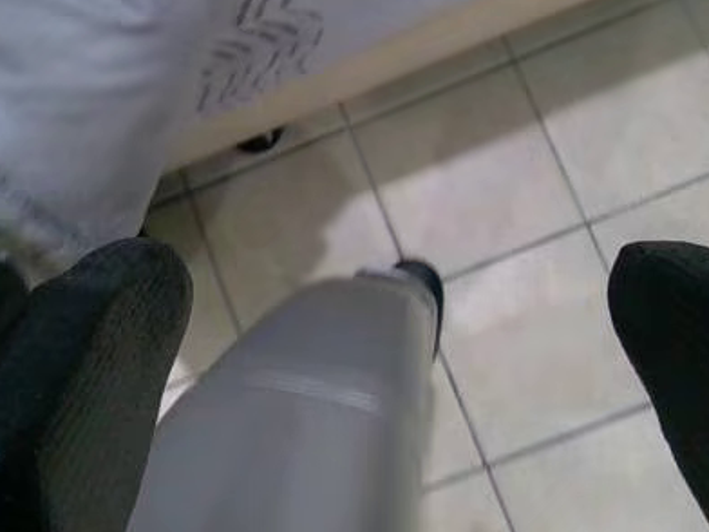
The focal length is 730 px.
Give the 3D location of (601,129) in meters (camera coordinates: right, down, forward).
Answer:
(0.245, -0.135, 0.720)

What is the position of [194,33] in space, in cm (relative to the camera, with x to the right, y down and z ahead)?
(-7.6, -11.1, 34.4)

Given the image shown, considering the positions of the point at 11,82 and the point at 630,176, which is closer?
the point at 11,82

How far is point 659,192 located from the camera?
0.72 metres

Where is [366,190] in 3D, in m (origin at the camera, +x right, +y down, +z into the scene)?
(0.012, -0.075, 0.730)

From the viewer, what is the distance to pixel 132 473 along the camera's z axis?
0.08 meters

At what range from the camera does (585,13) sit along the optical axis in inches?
28.29

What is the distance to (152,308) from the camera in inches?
3.58

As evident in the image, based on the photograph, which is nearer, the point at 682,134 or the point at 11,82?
the point at 11,82

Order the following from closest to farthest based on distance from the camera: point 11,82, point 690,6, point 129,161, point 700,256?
point 700,256 < point 11,82 < point 129,161 < point 690,6

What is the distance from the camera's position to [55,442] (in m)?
0.06

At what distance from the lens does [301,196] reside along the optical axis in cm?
72.9

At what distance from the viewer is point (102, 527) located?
0.245 ft

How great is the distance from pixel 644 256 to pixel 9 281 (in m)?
0.38

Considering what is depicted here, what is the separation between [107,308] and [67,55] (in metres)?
0.26

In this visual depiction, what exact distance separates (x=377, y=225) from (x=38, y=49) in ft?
1.53

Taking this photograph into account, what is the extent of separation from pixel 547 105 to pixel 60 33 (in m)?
0.54

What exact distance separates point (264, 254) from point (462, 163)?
0.22m

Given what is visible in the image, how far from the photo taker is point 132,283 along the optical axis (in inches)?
3.30

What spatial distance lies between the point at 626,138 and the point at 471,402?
0.30 m

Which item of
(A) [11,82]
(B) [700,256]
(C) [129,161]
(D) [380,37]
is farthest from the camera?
(D) [380,37]

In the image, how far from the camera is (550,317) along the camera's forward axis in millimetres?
723
